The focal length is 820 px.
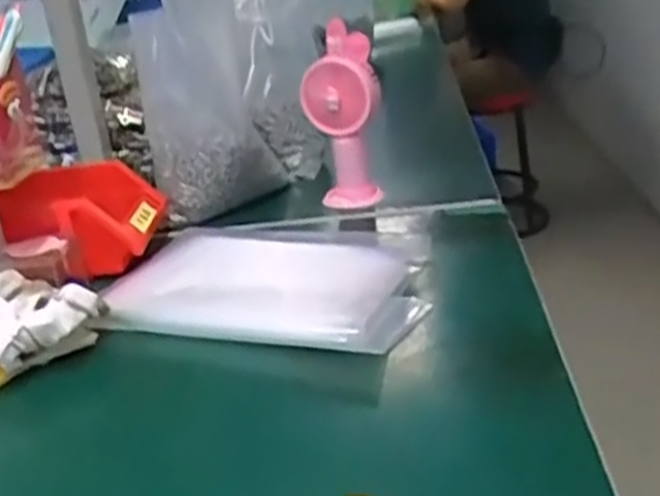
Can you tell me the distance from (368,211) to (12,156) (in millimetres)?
348

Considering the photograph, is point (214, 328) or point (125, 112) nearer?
point (214, 328)

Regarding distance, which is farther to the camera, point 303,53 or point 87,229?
point 303,53

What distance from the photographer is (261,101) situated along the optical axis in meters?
1.00

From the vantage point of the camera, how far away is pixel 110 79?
104.0 cm

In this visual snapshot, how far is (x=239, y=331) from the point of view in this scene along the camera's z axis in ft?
1.97

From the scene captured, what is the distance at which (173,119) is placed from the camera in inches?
39.58

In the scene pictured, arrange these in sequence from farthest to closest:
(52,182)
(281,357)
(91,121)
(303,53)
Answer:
(303,53) → (91,121) → (52,182) → (281,357)

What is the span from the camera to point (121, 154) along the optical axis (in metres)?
1.04

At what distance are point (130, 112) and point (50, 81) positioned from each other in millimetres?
116

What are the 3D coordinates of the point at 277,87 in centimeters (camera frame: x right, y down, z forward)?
(-6.6, -20.1, 101.8)

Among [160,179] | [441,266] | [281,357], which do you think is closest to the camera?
[281,357]

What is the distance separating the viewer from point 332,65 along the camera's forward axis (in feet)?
2.72

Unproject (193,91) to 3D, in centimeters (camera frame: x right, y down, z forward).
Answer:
(-15.9, -18.3, 95.1)

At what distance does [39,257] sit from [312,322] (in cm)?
25.5

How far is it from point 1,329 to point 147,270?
17.1cm

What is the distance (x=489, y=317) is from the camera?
596 millimetres

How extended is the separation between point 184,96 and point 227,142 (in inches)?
5.37

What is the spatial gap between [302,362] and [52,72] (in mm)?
629

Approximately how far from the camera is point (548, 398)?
580 mm

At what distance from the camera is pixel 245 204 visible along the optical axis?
0.90 m

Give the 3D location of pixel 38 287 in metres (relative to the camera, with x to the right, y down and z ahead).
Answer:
(-0.227, 0.031, 0.636)

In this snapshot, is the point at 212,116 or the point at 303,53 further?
the point at 303,53
